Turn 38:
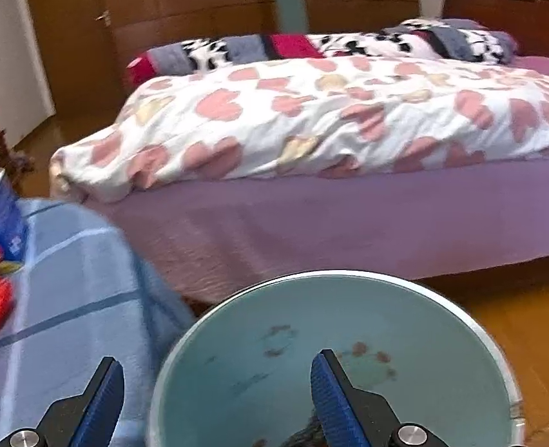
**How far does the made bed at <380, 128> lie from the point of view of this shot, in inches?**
About 30 inches

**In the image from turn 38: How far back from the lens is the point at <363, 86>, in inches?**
About 37 inches

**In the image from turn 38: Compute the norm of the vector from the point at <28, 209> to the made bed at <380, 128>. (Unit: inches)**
About 25 inches

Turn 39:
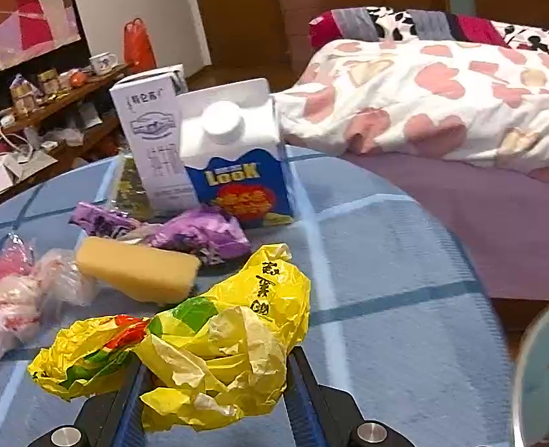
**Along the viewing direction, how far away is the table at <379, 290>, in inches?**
About 9 inches

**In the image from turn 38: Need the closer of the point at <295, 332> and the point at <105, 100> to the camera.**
The point at <295, 332>

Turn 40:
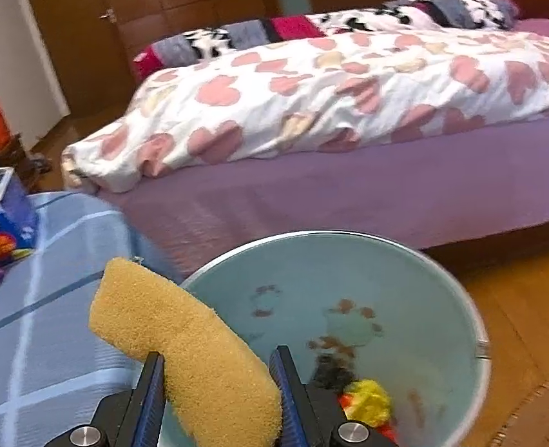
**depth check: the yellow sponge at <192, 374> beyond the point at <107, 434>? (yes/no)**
Yes

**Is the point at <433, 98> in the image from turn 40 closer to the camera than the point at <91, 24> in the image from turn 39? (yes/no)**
Yes

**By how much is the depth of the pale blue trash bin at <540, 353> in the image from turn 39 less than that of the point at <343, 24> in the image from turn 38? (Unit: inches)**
116 inches

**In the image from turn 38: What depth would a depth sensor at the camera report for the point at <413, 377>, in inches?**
About 12 inches

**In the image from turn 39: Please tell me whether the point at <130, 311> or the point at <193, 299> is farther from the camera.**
The point at <130, 311>

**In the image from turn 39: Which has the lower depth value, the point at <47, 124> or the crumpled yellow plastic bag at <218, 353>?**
The crumpled yellow plastic bag at <218, 353>

